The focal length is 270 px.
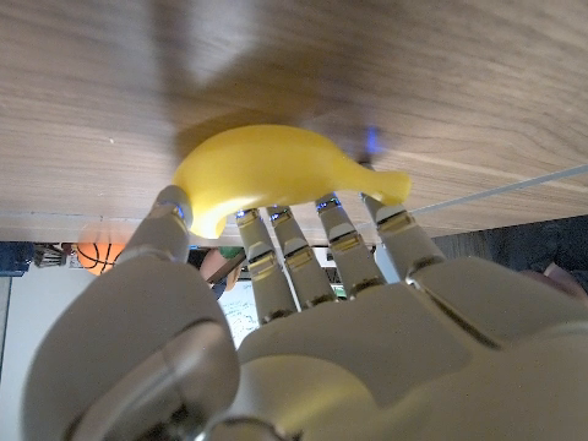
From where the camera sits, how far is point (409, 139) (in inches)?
6.12

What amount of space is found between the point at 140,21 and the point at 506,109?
0.149 metres

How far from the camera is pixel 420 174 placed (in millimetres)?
209

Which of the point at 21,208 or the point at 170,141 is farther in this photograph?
the point at 21,208

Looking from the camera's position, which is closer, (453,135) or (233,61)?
(233,61)

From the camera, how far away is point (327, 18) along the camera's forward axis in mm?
82

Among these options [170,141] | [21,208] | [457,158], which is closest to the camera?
[170,141]

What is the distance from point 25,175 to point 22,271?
0.585 metres

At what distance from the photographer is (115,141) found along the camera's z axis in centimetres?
13.7

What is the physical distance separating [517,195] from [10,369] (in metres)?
2.645

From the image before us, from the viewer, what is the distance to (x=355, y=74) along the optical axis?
0.104 metres

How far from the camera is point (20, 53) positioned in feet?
0.269

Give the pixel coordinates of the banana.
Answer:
(277, 170)

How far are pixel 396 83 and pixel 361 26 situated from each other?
3.2 centimetres

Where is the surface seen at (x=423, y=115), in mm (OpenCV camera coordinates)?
(58, -44, 134)

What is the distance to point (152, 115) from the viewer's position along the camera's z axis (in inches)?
4.65

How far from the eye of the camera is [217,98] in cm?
11.1

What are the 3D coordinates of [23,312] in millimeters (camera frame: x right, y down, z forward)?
(-1880, 592, 1672)
